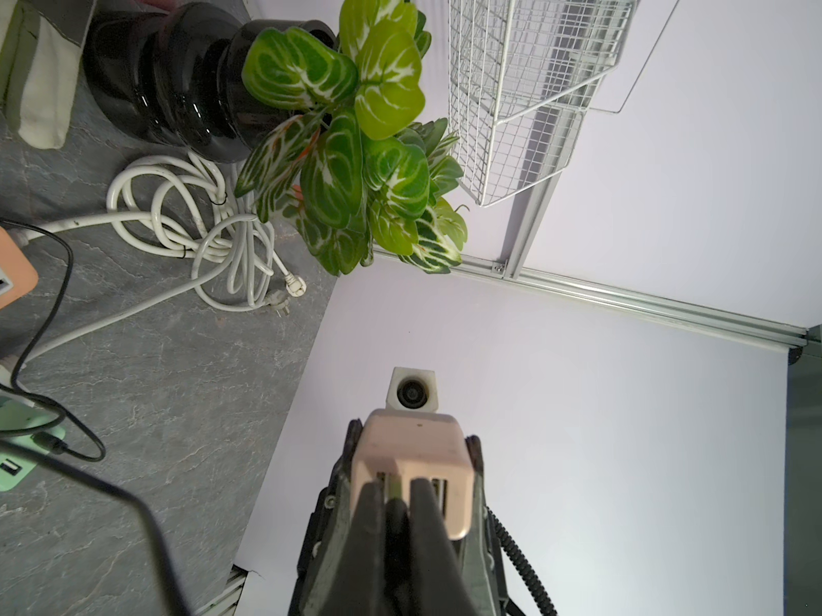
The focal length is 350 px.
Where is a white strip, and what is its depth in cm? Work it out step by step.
Position in the image: (51, 82)
Edges: (37, 148), (60, 34)
Apparent size = √((60 − 37)² + (148 − 34)²) = 116 px
Physical size ≈ 7.4 cm
Depth = focal length × physical size / apparent size = 350 × 7.4 / 116 = 22.3 cm
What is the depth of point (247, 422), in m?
0.582
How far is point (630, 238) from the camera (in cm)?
59.2
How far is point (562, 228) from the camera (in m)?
0.628
